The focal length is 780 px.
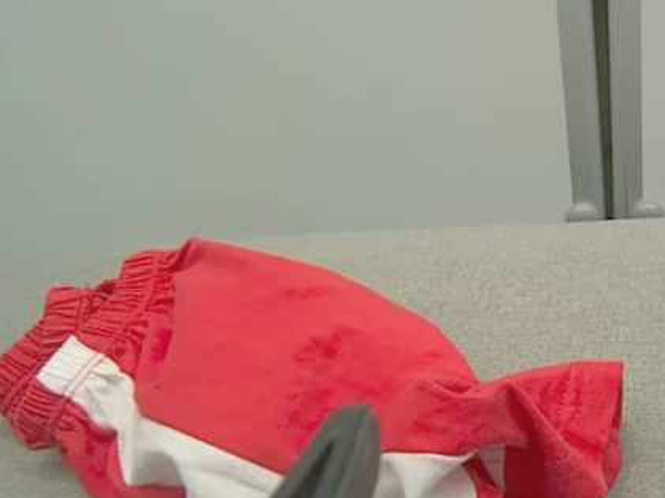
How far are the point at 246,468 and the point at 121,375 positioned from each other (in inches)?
3.77

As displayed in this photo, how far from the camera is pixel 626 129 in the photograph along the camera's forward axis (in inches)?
31.94

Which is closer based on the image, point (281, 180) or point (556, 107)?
point (556, 107)

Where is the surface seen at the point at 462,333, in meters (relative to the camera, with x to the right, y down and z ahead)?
(0.062, 0.041, 0.375)

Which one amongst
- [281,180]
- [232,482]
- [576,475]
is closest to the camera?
[576,475]

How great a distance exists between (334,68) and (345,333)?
0.654 m

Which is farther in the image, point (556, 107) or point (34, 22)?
point (34, 22)

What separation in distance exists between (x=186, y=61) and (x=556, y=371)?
0.788 m

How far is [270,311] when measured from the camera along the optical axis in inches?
12.28

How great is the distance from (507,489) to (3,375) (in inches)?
9.12

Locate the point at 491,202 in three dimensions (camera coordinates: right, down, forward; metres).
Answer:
(0.181, -0.054, 0.903)

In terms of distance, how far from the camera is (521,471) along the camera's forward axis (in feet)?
0.739

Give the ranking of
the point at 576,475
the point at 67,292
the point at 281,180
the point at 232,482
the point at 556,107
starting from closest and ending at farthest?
the point at 576,475, the point at 232,482, the point at 67,292, the point at 556,107, the point at 281,180

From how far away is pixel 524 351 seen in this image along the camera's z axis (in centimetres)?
34.7

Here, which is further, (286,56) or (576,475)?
(286,56)

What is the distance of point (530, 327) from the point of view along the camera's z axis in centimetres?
36.6

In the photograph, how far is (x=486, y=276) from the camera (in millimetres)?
432

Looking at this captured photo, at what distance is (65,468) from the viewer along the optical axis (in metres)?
0.349

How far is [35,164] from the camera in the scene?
1096 millimetres

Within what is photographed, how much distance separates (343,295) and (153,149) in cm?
75.9

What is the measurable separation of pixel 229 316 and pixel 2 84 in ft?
2.797

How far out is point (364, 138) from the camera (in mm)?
929

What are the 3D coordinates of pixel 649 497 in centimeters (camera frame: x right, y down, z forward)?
(10.8, 8.5, 24.8)
